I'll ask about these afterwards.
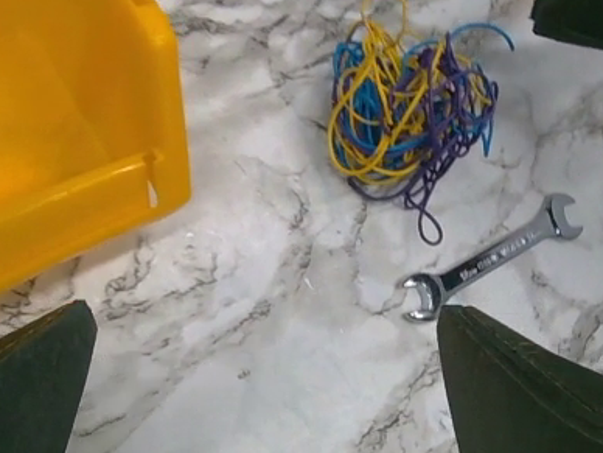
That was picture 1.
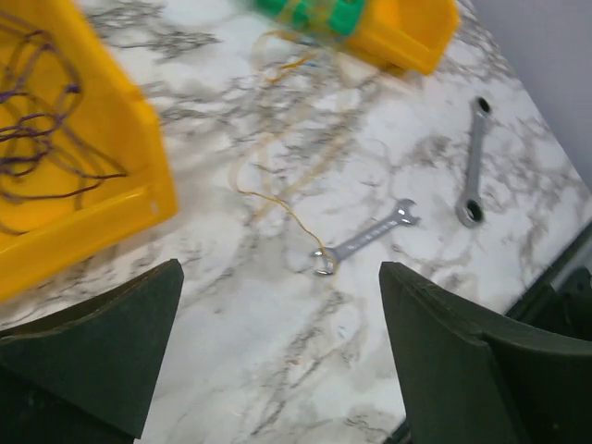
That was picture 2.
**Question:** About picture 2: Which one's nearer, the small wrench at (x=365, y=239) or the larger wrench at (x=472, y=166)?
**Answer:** The small wrench

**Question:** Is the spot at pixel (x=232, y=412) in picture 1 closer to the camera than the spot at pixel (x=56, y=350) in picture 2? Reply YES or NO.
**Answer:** NO

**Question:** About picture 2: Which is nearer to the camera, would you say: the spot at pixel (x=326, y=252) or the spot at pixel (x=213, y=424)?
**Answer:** The spot at pixel (x=213, y=424)

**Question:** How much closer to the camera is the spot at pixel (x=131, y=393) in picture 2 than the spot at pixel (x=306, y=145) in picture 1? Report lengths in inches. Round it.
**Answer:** 8 inches

